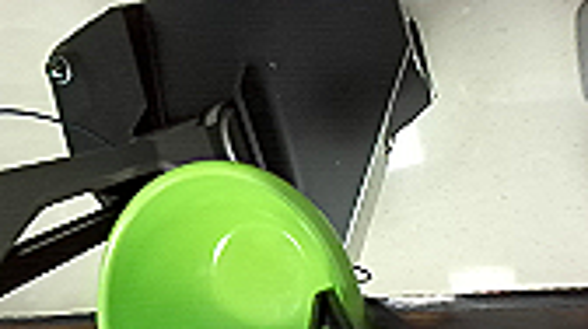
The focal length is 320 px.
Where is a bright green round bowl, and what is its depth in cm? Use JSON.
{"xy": [225, 253], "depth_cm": 18.3}
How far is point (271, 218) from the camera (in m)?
0.171
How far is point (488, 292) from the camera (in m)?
0.712
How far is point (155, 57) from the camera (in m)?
0.572
